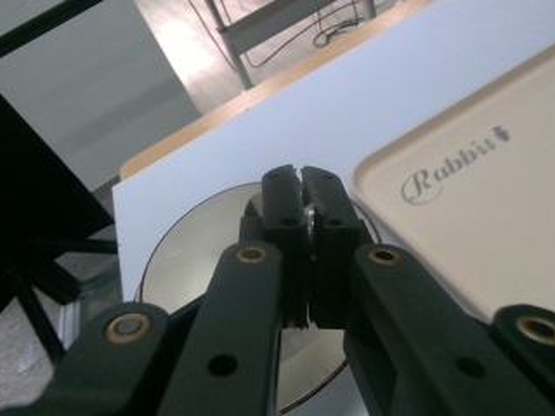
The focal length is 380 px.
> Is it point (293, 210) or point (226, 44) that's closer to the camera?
point (293, 210)
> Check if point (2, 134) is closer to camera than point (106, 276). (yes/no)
yes
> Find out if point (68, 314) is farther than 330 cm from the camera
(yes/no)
no
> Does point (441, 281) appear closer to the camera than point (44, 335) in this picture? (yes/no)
yes
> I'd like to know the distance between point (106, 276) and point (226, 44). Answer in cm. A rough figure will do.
approx. 127 cm
